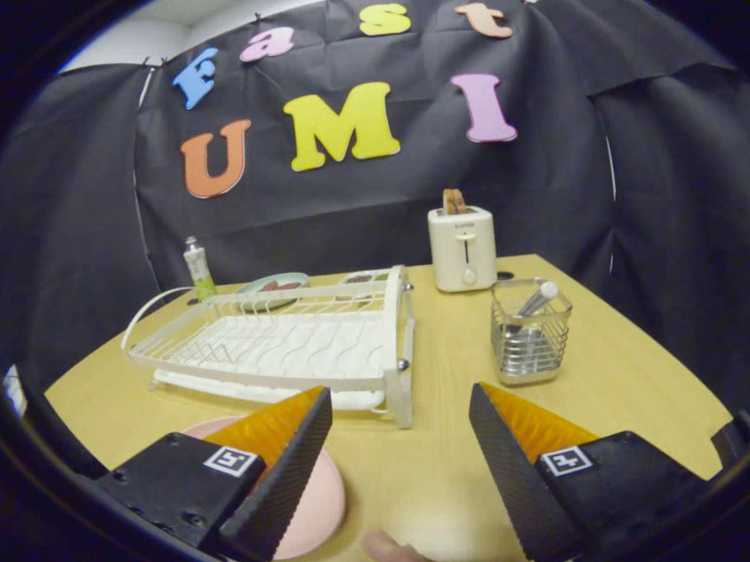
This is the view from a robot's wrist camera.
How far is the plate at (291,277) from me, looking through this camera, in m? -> ~0.812 m
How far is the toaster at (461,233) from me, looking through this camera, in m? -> ~0.513 m
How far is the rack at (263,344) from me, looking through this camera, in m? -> ~0.415 m
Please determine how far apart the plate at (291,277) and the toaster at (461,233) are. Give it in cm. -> ~54.1 cm
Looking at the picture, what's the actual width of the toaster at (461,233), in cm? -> ~12.1 cm
